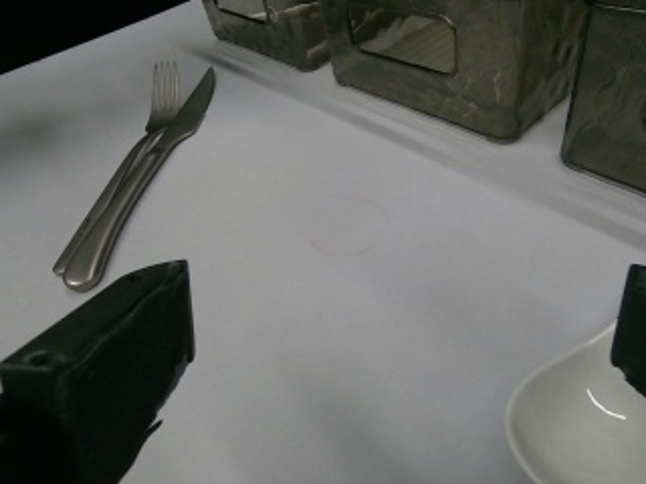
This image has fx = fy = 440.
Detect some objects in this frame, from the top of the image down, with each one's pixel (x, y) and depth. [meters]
transparent gray plastic bin: [489, 69], 0.219 m
metal fork: [166, 95], 0.345 m
metal table knife: [85, 269], 0.224 m

